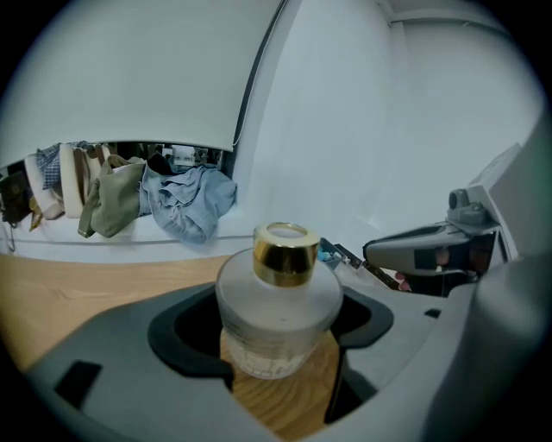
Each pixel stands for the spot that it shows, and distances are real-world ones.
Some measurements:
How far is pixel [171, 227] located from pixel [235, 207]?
10.1 in.
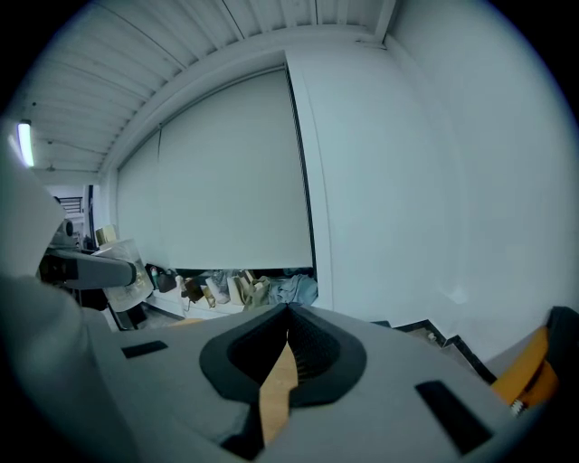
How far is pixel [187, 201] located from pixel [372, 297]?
71.1 in.
